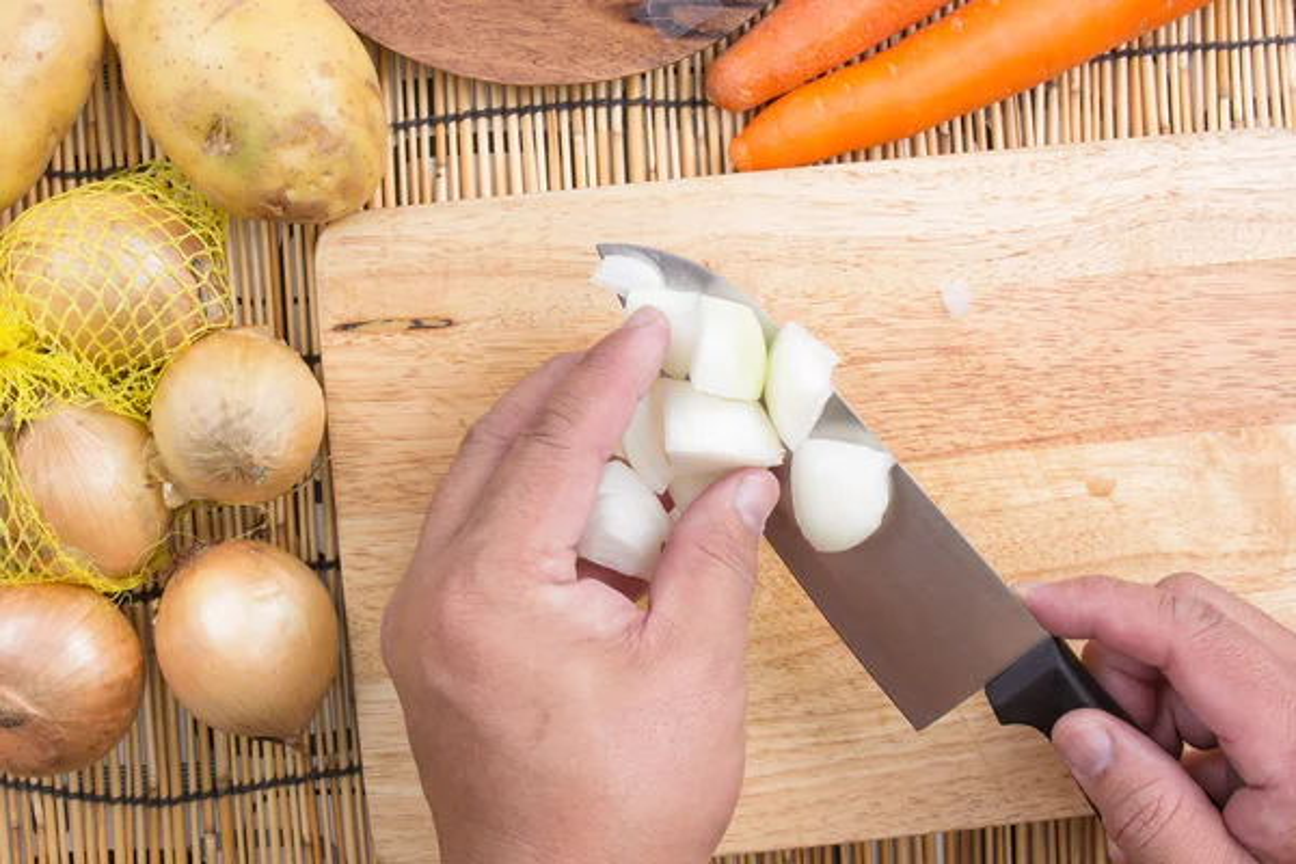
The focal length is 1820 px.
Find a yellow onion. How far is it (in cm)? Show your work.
Location: (249, 640)
Edges: (210, 547), (290, 744)
Size in the image = sqrt((290 - 210)^2 + (744 - 547)^2) = 213 px
True size ≈ 7.4 cm
Depth = focal length * true size / size in the image = 1820 * 7.4 / 213 = 63.2 cm
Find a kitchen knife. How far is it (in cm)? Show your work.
Location: (914, 586)
Edges: (616, 245), (1044, 733)
Size in the image = sqrt((1044 - 616)^2 + (733 - 245)^2) = 649 px
True size ≈ 21.5 cm
Depth = focal length * true size / size in the image = 1820 * 21.5 / 649 = 60.3 cm
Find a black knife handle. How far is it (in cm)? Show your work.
Location: (1048, 692)
Edges: (992, 681), (1137, 726)
Size in the image = sqrt((1137 - 992)^2 + (726 - 681)^2) = 152 px
True size ≈ 4.9 cm
Depth = focal length * true size / size in the image = 1820 * 4.9 / 152 = 58.7 cm
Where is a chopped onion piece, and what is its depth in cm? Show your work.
Location: (798, 383)
Edges: (791, 448), (802, 327)
Size in the image = sqrt((802 - 791)^2 + (448 - 327)^2) = 121 px
True size ≈ 3.9 cm
Depth = focal length * true size / size in the image = 1820 * 3.9 / 121 = 58.7 cm
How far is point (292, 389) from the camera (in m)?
0.631
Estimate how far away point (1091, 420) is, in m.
0.656
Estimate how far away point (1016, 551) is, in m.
0.653
